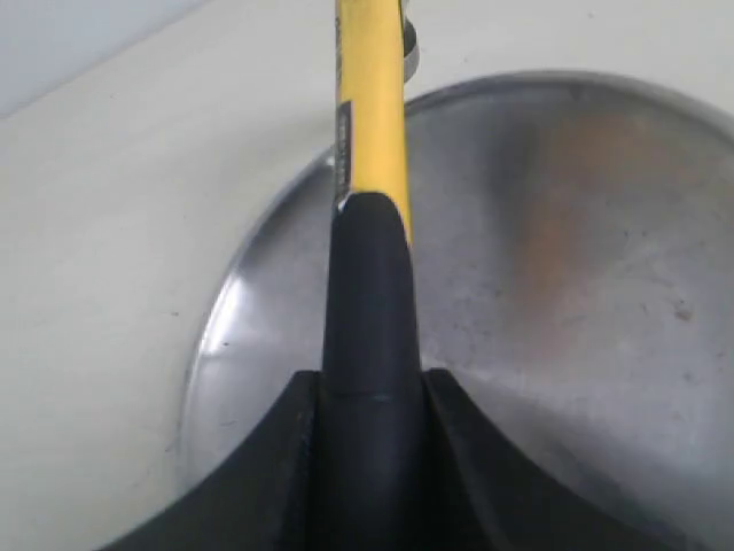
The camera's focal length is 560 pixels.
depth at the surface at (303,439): 88 mm
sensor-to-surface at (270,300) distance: 226 mm
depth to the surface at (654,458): 142 mm
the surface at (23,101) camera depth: 506 mm
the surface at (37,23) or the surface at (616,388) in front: the surface at (616,388)
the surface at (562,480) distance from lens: 152 mm
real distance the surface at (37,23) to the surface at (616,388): 481 mm
